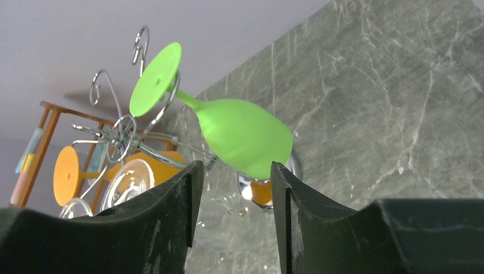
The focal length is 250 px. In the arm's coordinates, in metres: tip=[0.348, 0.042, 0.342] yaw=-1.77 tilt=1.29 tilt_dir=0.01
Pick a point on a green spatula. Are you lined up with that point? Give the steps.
Green spatula: pixel (247, 137)
Where the gripper would land if it went straight down: (364, 204)
Error right in the picture ≈ -0.053 m
Error up in the picture ≈ 0.056 m
Picture right, in the arm's axes = (cos(yaw), sin(yaw)) = (cos(-1.77), sin(-1.77)) = (-0.198, -0.980)
Picture up, in the arm's axes = (-sin(yaw), cos(yaw)) = (0.980, -0.198)
Move = error right × picture right + error up × picture up = -0.053 × (-0.198, -0.980) + 0.056 × (0.980, -0.198) = (0.065, 0.041) m
Goal = tip + move = (0.348, 0.042) + (0.065, 0.041) = (0.413, 0.083) m
Distance to move = √(0.065² + 0.041²) = 0.077 m
Lined up (within 0.02 m)? 0.077 ≥ 0.02, so no
